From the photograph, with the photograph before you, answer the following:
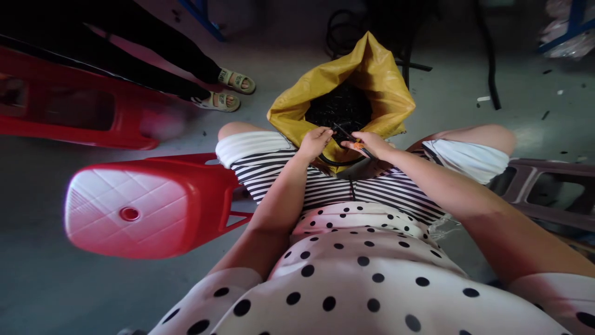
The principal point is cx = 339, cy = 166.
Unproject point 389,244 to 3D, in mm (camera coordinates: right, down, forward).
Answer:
(66, 138, 196)

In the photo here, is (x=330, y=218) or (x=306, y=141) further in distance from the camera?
(x=306, y=141)

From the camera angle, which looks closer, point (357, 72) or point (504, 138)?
point (504, 138)

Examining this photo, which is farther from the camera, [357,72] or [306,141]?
[357,72]

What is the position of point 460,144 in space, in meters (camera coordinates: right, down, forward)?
(0.249, -0.057, 0.304)

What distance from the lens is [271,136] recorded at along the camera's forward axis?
371 millimetres

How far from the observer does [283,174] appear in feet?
1.070

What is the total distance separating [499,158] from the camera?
0.295 metres

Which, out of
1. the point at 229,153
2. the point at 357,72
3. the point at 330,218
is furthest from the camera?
the point at 357,72

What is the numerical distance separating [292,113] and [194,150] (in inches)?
28.28

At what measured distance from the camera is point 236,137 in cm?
34.4

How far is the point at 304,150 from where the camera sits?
34.5 cm

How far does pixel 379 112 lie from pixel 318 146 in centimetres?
39.9

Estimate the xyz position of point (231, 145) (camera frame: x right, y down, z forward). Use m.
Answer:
(-0.252, -0.062, 0.343)

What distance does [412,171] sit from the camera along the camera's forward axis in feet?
1.003

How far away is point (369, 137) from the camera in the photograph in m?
0.347

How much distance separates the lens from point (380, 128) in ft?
1.485

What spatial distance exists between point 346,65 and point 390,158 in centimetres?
43.3

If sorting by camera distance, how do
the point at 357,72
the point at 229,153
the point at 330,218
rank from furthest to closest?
the point at 357,72 → the point at 229,153 → the point at 330,218

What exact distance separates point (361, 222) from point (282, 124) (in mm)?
406

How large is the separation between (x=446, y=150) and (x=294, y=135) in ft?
1.330

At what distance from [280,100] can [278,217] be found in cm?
41.0

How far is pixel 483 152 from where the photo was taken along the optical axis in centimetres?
29.2
